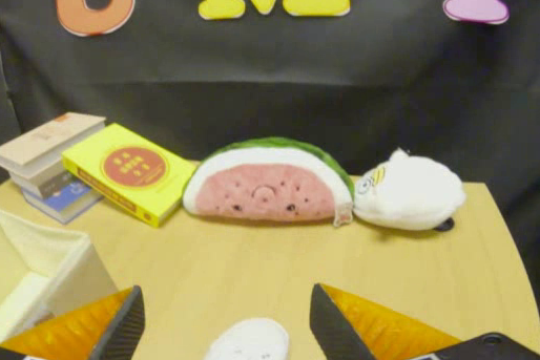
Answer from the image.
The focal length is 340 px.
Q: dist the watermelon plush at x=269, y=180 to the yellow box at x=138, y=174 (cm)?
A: 26
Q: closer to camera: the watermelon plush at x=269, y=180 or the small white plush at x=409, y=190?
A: small white plush
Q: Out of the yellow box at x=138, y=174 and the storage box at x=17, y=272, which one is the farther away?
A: yellow box
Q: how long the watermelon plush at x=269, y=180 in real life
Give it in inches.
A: 11
